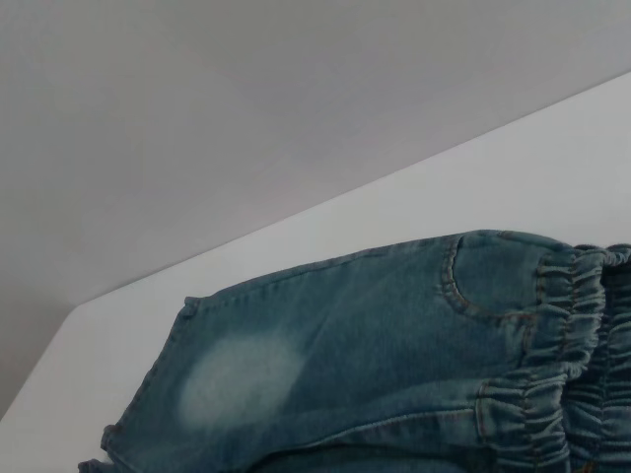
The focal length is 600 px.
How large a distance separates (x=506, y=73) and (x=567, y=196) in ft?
0.395

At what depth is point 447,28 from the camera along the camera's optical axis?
1.468 feet

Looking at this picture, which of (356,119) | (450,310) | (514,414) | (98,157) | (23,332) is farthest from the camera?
(23,332)

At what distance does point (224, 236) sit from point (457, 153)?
32.3 cm

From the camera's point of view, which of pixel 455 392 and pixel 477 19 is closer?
pixel 455 392

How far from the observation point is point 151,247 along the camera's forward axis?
31.04 inches

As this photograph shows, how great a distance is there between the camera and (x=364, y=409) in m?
0.359

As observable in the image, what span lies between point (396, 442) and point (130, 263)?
1.928 feet

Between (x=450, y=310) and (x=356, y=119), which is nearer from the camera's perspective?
(x=450, y=310)

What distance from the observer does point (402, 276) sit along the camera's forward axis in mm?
442

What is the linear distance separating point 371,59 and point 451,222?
0.147 m

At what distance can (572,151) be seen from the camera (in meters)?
0.427

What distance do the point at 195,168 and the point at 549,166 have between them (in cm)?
36.7

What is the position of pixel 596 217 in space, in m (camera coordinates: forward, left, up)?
(0.374, -0.171, 0.011)

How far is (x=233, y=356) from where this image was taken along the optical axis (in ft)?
1.782

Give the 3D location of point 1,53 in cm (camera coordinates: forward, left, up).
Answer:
(58.0, 30.9, 17.6)

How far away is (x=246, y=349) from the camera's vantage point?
53.4cm

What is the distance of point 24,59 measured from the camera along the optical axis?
0.579 m

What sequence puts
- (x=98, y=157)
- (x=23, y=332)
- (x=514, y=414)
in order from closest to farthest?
(x=514, y=414) → (x=98, y=157) → (x=23, y=332)

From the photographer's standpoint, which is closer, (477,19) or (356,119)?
(477,19)

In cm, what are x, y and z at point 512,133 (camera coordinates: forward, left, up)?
(48.8, -15.5, 8.3)

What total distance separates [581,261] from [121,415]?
48.2cm

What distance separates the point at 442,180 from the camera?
51.2 centimetres
